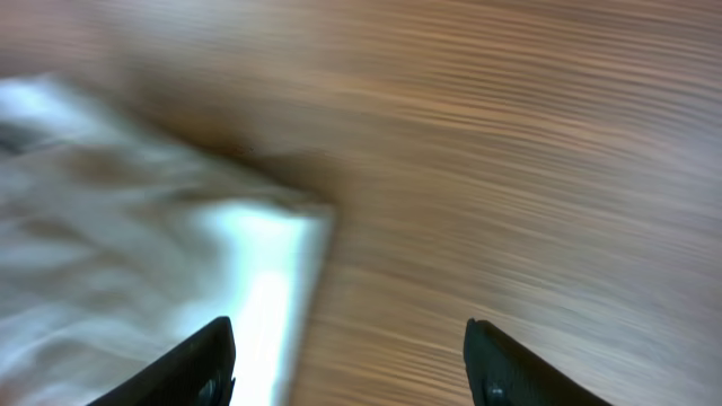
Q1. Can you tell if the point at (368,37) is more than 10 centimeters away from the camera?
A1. Yes

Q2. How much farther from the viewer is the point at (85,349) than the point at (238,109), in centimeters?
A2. Around 5.1 centimeters

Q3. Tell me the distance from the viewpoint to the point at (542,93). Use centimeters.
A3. Around 15.6 centimeters

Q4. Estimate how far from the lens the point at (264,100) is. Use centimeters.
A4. Around 18.1 centimeters

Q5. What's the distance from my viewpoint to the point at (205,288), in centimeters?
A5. Around 21.0 centimeters

